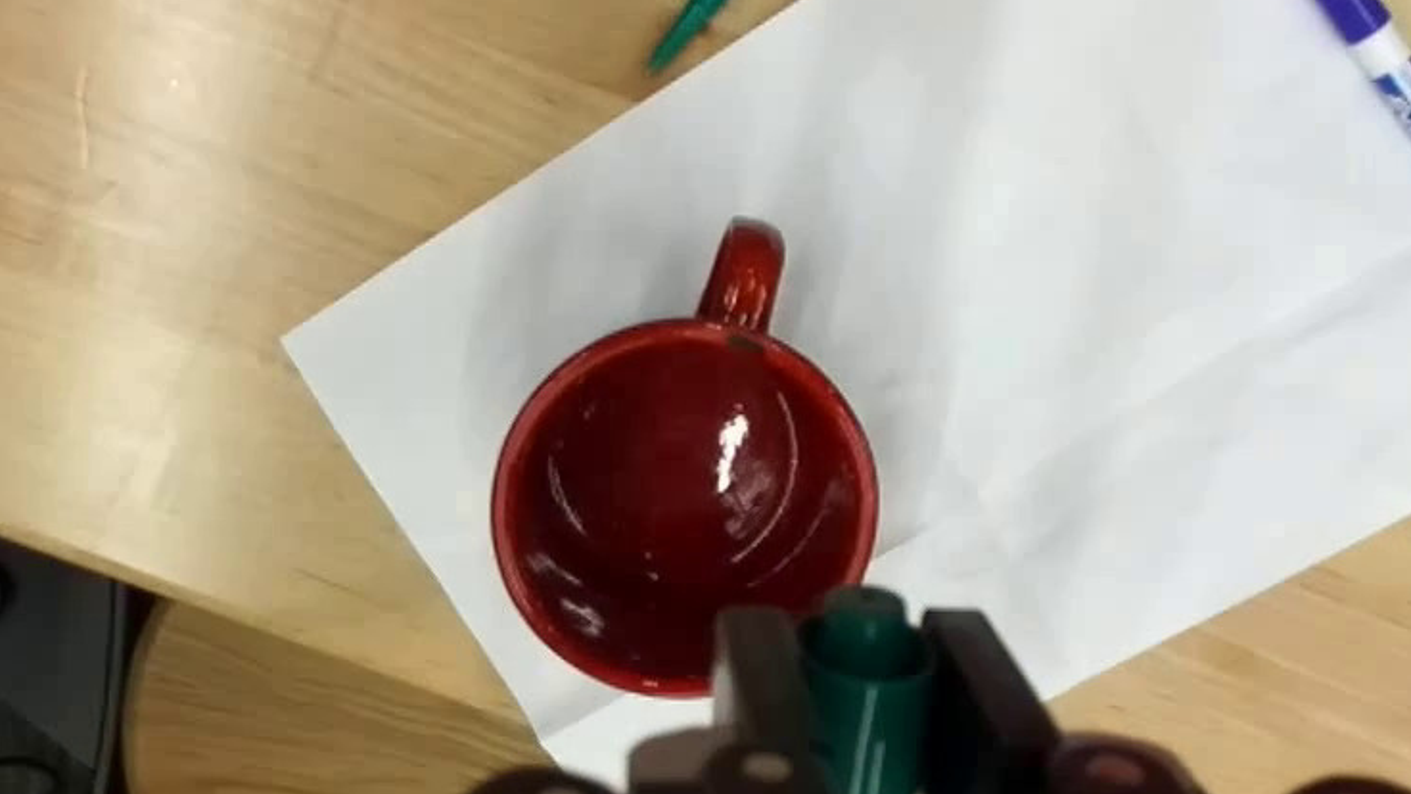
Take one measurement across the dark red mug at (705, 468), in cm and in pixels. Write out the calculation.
Actual span ≈ 9.1 cm
Endpoints: (516, 607), (829, 379)
Span in pixels = √((829 - 516)² + (607 - 379)²) = 387 px
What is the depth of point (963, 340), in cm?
39.6
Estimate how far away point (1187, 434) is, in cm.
40.2
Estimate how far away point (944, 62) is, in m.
0.378
